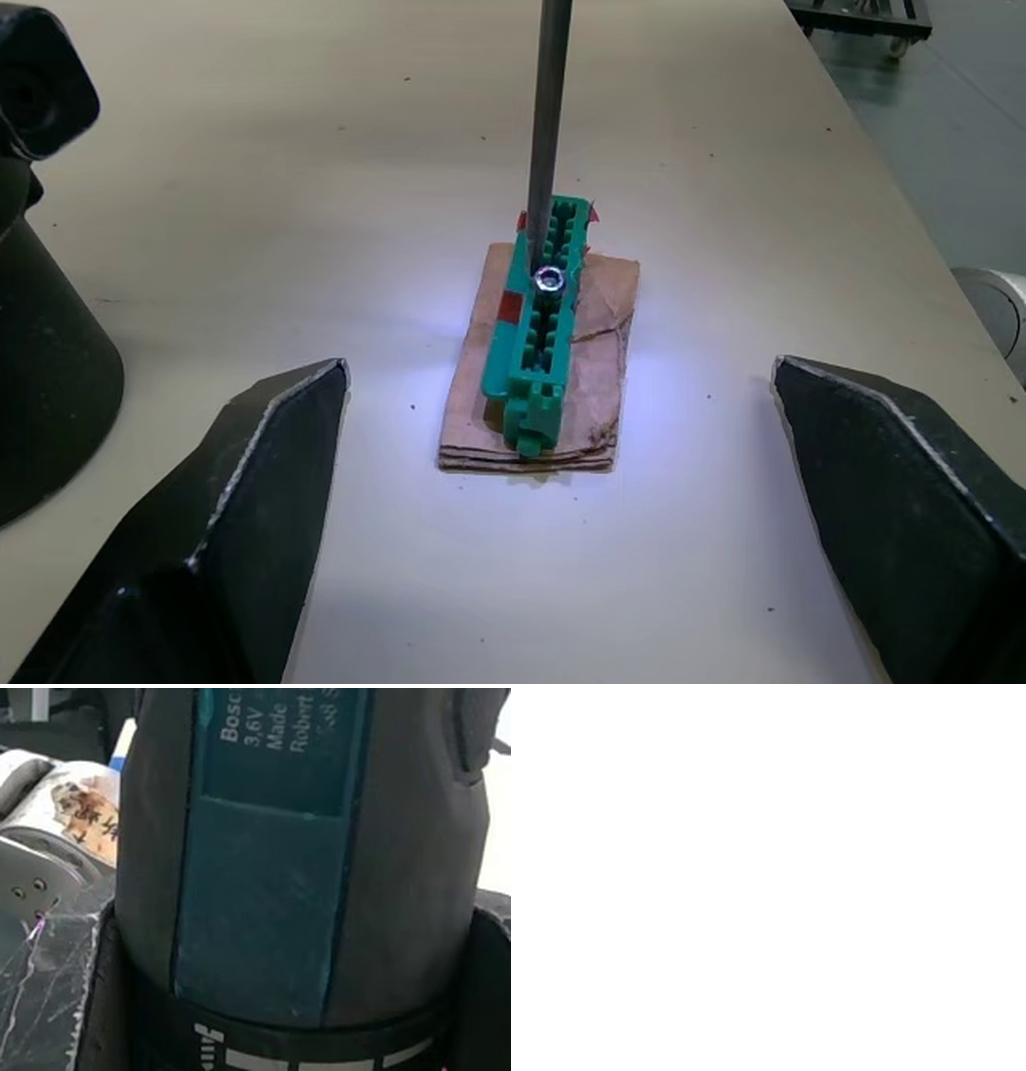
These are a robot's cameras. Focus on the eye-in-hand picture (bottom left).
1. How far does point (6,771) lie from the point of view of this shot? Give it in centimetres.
25.6 cm
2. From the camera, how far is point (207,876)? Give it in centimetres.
6.8 cm
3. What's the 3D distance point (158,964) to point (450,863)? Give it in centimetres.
3.0 cm
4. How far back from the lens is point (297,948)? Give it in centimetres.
6.8 cm
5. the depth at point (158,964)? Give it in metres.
0.074 m
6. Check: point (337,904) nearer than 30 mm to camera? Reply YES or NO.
NO
